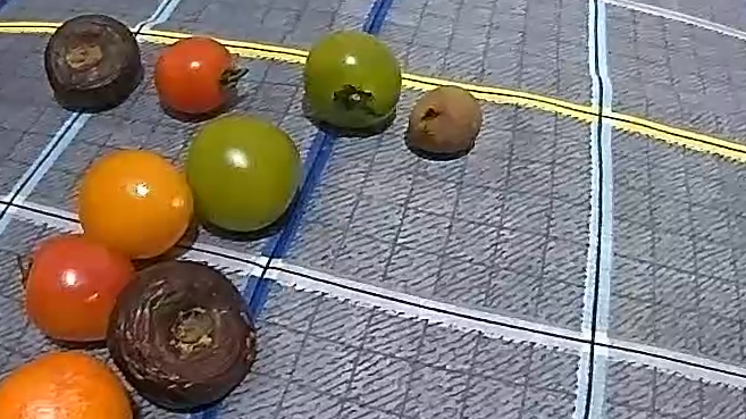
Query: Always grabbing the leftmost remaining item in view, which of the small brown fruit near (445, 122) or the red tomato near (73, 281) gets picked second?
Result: The small brown fruit.
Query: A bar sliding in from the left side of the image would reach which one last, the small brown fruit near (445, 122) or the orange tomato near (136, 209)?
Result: The small brown fruit.
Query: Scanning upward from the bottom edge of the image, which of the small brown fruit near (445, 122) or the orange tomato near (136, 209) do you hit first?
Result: The orange tomato.
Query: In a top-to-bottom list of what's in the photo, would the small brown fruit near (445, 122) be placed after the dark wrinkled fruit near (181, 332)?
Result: No.
